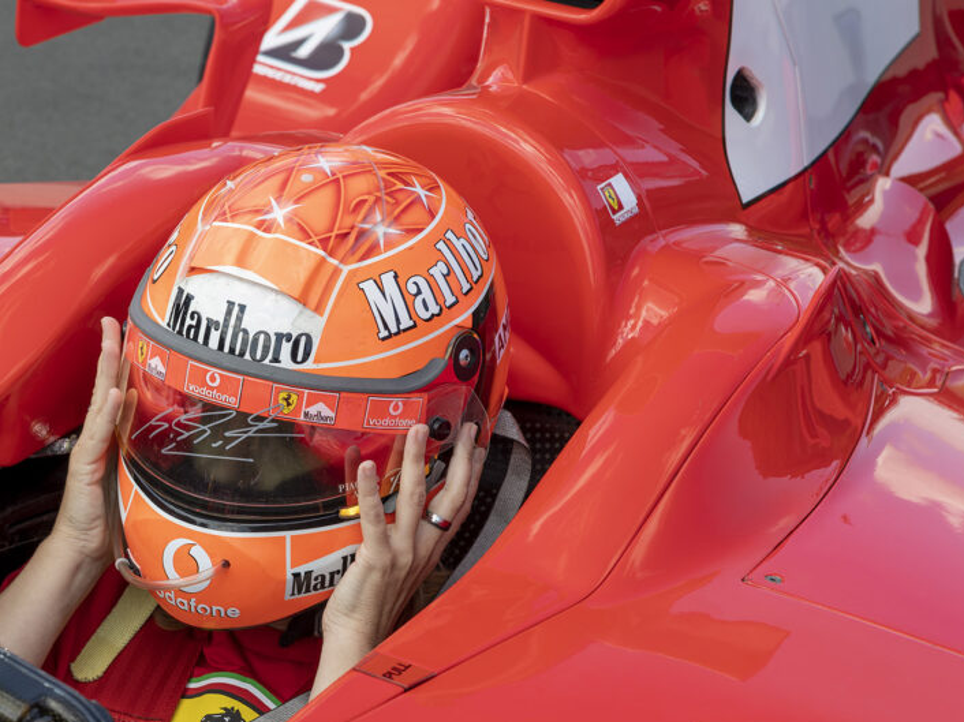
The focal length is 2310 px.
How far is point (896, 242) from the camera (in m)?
1.90
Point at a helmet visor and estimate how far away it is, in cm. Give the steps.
Pixel: (271, 438)
Edge pixels: (119, 431), (485, 441)
Size in pixels = sqrt((485 - 119)^2 + (441 - 431)^2) = 366 px
Real size ≈ 23.0 cm
Distance = focal length * real size / size in pixels = 2310 * 23.0 / 366 = 145.2 cm
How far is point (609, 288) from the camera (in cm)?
160.2
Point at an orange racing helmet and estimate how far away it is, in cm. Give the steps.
Pixel: (296, 376)
Edge pixels: (163, 606), (414, 167)
Size in pixels = sqrt((414 - 163)^2 + (606 - 167)^2) = 506 px
Real size ≈ 32.0 cm
Distance = focal length * real size / size in pixels = 2310 * 32.0 / 506 = 146.1 cm
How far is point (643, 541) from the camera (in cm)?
141.5
